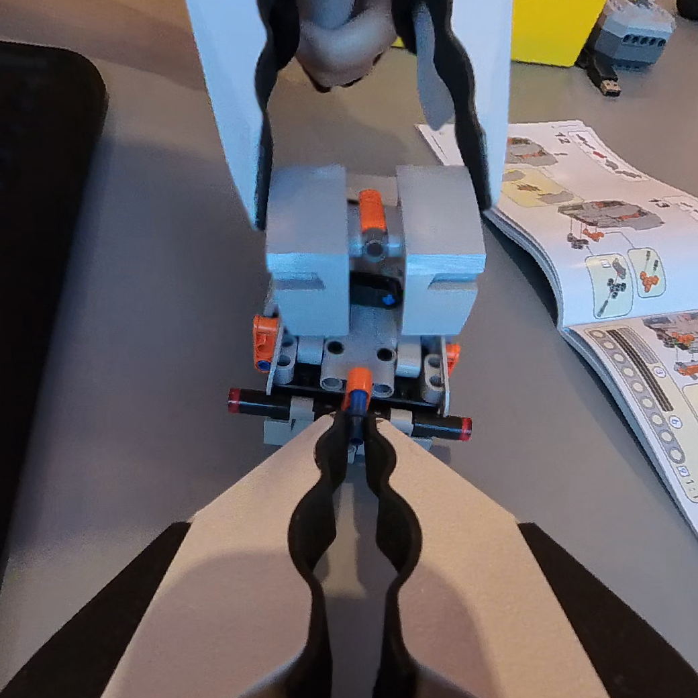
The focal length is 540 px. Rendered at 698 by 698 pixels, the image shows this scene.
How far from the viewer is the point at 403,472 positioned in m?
0.105

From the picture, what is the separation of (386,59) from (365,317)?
318 mm

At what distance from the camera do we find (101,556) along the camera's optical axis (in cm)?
15.7

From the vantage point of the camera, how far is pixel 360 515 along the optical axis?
178mm

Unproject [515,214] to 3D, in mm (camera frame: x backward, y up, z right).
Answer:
(-295, 63, 86)

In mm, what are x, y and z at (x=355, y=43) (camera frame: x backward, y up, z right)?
(-246, 114, 3)

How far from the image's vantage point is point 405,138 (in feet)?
1.189

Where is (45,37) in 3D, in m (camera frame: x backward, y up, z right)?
(-0.379, 0.176, -0.181)

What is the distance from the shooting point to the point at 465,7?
186 millimetres

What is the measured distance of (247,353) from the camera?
223 millimetres

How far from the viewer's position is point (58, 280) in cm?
22.8

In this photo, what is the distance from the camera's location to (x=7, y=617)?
14.1 centimetres

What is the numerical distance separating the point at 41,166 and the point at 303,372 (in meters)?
0.164

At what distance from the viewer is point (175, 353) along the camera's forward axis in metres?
0.218
